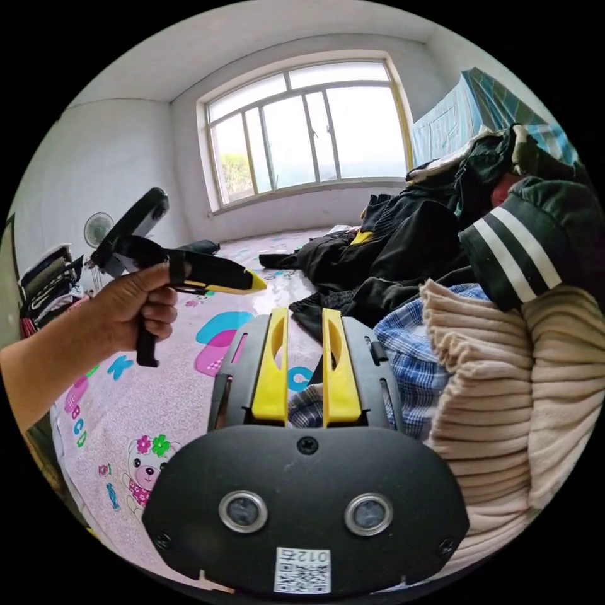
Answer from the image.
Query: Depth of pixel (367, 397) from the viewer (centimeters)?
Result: 6.3 cm
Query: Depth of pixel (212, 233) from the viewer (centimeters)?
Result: 223.6 cm
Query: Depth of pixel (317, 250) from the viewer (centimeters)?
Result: 53.1 cm
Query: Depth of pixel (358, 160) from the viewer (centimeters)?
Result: 152.9 cm
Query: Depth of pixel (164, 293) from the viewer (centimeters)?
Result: 13.3 cm
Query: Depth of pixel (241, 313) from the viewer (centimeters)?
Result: 44.2 cm
